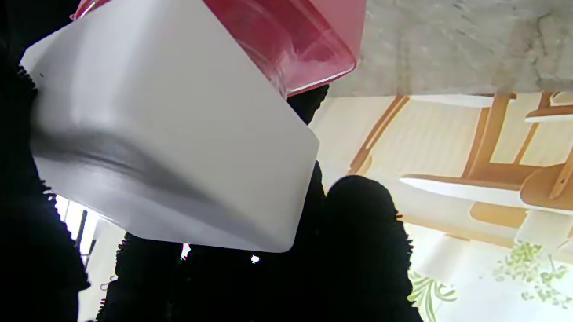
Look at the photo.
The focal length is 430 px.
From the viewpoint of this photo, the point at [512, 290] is 45.2 centimetres away.
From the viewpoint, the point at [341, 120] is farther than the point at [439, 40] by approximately 29.6 centimetres.
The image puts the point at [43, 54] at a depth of 8.4 centimetres.
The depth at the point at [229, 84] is 8.5 centimetres.
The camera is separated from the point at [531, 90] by 53.8 centimetres.
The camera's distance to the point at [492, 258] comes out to 48.4 centimetres.
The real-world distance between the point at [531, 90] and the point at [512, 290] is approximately 22.0 centimetres.
